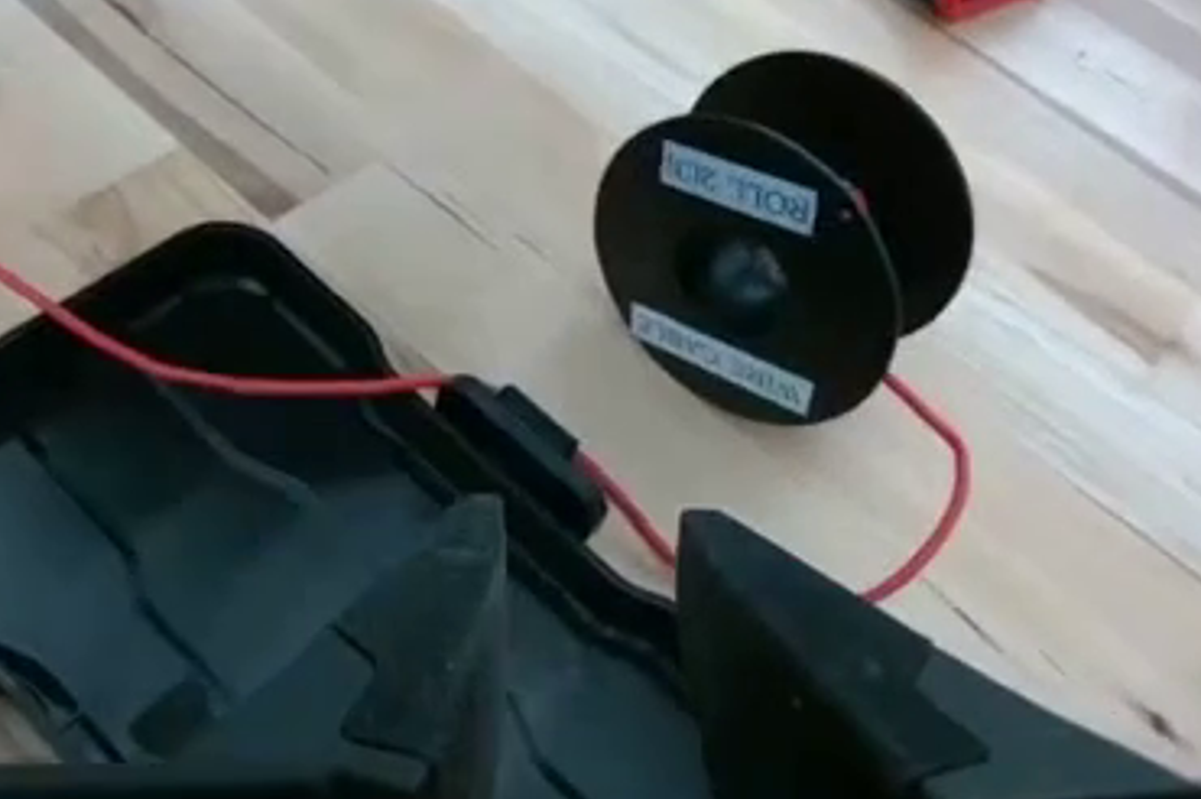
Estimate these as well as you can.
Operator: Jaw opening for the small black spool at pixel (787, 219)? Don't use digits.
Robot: Three inches.
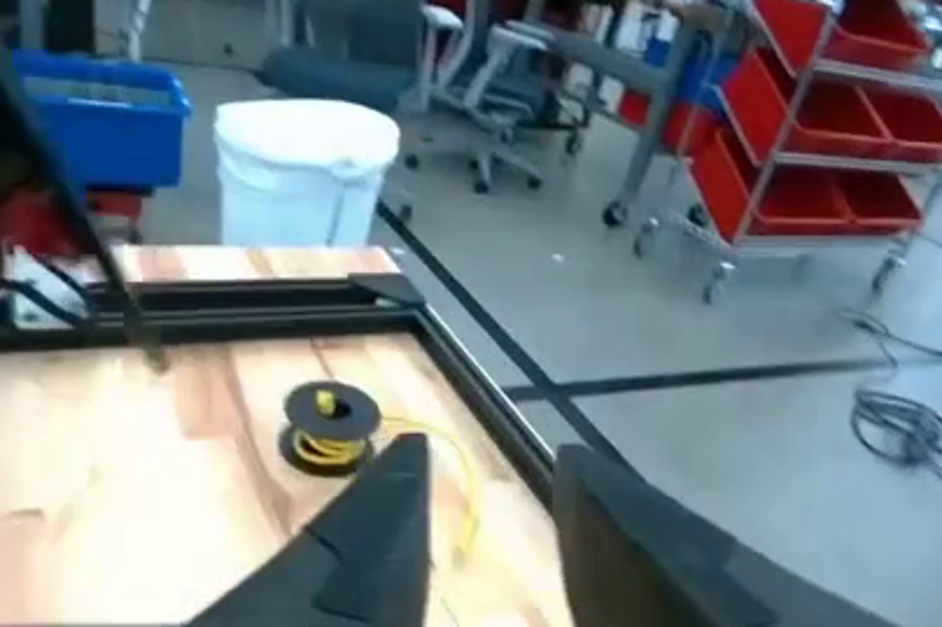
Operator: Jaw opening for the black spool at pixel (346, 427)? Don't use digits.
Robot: Two inches.
